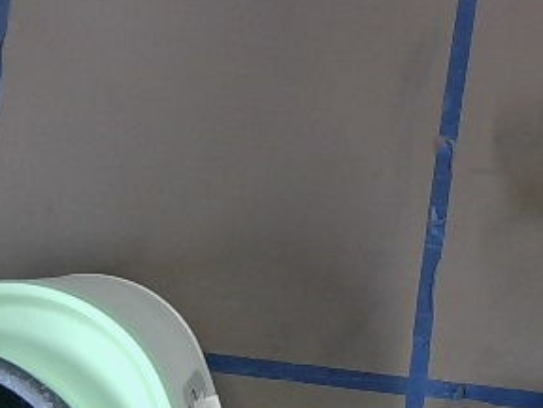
The depth of point (347, 182) is 468 millimeters.
The range from the camera to point (91, 348) is 301 millimeters.
The distance from the camera to point (451, 197) is 464 millimeters.
The distance between the lens and point (255, 356) is 468 millimeters.
From point (236, 159) to point (255, 356) it is 106 millimeters.
